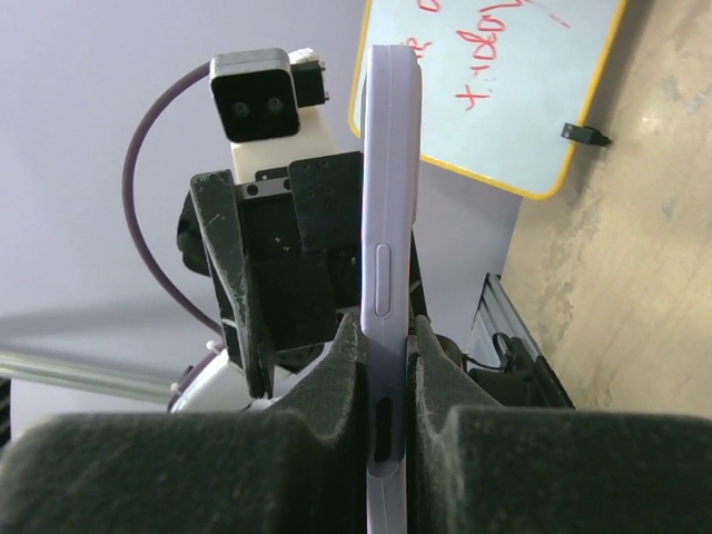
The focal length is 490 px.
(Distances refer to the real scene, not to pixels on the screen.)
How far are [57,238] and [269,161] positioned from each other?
2.083ft

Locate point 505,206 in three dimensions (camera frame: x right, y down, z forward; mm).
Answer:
(222, -90, 702)

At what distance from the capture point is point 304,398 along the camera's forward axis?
0.273 feet

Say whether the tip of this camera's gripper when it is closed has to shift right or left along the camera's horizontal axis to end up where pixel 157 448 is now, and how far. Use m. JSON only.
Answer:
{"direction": "left", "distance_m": 0.024}

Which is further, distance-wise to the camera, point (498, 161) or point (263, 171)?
point (498, 161)

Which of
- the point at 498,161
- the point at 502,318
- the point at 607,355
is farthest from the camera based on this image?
the point at 502,318

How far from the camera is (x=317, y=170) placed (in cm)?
26.5

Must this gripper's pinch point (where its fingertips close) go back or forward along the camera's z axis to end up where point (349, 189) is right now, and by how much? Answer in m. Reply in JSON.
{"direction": "forward", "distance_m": 0.117}

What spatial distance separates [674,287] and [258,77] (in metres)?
0.277

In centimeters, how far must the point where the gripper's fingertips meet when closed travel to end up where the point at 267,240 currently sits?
14.2

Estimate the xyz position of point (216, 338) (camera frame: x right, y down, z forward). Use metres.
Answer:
(-0.227, 0.117, 0.808)

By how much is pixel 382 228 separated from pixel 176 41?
0.671m

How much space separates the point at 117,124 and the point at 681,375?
733 mm

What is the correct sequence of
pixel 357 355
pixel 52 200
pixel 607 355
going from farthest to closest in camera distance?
pixel 52 200 → pixel 607 355 → pixel 357 355

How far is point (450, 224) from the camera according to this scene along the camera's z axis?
0.719m

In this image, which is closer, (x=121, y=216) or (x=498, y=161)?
(x=498, y=161)

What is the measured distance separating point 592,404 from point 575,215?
18.9 centimetres

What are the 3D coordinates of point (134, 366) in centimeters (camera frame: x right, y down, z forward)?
(-37.2, 16.8, 83.7)

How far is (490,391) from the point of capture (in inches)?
17.53

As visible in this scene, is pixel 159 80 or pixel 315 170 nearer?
pixel 315 170

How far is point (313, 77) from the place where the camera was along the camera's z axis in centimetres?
26.3

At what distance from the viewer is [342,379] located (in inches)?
3.63

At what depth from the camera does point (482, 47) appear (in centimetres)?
47.0

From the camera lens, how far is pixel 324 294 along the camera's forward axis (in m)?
0.268

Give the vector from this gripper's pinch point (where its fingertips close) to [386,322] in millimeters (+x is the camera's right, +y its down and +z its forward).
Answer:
(-3, -5, -38)

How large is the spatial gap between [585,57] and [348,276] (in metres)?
0.311

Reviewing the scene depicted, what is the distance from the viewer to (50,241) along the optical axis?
2.531ft
